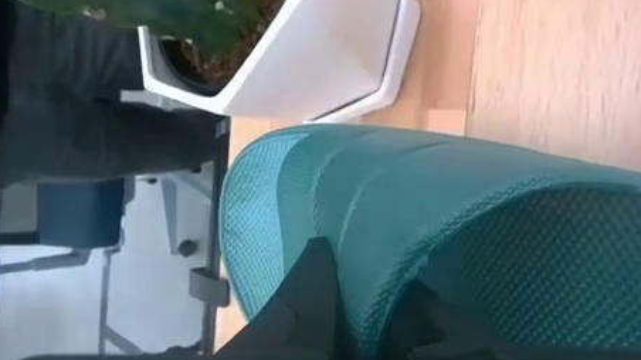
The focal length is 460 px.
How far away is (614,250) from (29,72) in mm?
909

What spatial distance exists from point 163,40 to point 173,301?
1846mm

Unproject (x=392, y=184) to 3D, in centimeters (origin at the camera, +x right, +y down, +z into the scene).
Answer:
(1.5, 0.1, 9.6)

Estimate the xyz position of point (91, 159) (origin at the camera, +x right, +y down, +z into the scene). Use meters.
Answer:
(-0.452, -0.040, 0.882)

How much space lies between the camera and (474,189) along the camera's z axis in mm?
82

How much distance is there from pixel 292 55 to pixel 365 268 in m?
0.17

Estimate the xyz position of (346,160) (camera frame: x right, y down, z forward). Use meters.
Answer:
(0.007, -0.005, 0.119)

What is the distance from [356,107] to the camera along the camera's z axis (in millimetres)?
321

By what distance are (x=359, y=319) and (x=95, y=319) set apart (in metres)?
2.68

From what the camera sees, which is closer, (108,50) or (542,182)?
(542,182)

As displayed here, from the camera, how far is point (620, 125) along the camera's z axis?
0.12 meters

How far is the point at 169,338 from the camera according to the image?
6.409 feet

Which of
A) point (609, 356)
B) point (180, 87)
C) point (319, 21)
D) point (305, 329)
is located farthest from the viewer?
point (180, 87)

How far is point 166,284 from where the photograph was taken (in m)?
1.99

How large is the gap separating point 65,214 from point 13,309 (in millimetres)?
2451

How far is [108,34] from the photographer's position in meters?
0.83

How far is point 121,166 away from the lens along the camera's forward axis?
93.8 centimetres

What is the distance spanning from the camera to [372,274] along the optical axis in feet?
0.27

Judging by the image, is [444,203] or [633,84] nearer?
[444,203]

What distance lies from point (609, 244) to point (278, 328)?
7.3 cm

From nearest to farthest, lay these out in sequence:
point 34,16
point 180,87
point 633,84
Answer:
1. point 633,84
2. point 180,87
3. point 34,16

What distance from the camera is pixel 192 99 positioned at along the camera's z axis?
247 mm

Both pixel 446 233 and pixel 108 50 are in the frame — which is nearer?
pixel 446 233
